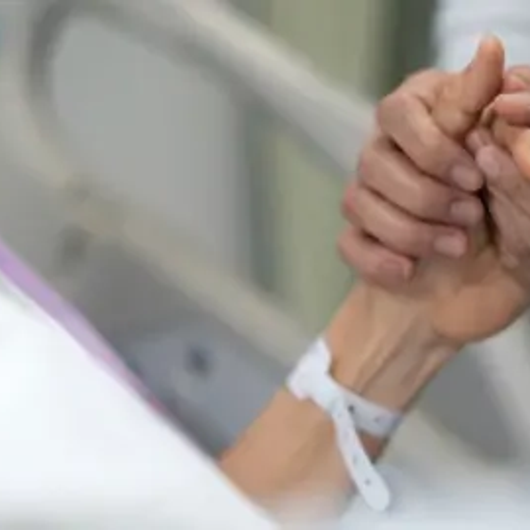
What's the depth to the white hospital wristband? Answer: 4.5ft
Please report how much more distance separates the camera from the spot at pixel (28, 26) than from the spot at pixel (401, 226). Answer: 1.0ft
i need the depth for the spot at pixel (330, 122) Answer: 4.8ft
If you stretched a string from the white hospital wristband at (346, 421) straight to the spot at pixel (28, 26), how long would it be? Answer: 1.3ft
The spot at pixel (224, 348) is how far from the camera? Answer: 5.1ft
